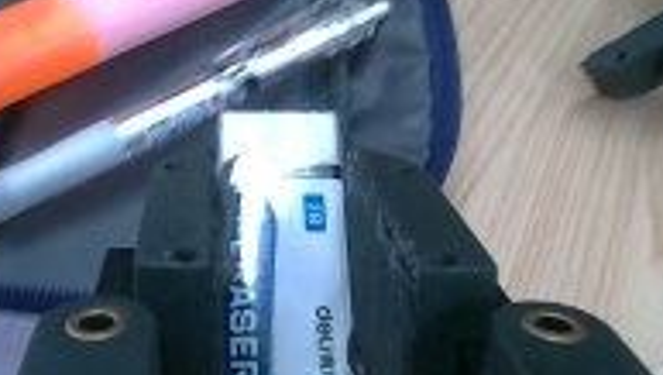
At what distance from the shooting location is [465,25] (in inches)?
10.43

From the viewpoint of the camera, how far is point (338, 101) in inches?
8.66

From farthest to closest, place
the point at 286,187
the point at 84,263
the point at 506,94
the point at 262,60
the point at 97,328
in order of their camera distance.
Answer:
1. the point at 506,94
2. the point at 262,60
3. the point at 84,263
4. the point at 286,187
5. the point at 97,328

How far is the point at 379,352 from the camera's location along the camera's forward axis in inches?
3.33

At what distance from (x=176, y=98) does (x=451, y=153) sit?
0.239 feet

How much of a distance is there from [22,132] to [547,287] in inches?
5.97

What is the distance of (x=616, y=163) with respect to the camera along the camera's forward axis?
0.243 m

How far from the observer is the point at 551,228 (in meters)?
0.225

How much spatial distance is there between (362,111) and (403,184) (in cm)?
13.0

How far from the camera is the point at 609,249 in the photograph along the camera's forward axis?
0.736 feet

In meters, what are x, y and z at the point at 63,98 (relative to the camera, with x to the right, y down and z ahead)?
(-0.077, -0.026, 0.209)

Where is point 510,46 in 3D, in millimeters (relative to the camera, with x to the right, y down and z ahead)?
(59, -47, 263)

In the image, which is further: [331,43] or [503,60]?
[503,60]

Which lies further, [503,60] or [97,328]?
[503,60]

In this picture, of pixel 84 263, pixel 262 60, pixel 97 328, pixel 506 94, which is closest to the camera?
pixel 97 328

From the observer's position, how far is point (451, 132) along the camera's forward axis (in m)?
0.202

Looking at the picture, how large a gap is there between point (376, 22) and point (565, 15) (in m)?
0.083

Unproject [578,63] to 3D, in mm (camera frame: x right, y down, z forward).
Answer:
(81, -41, 264)

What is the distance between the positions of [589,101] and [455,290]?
0.195m

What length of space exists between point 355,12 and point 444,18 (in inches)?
1.02

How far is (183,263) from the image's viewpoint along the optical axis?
0.077 m

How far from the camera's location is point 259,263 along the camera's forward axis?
0.294 feet

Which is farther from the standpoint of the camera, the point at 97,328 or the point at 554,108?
the point at 554,108
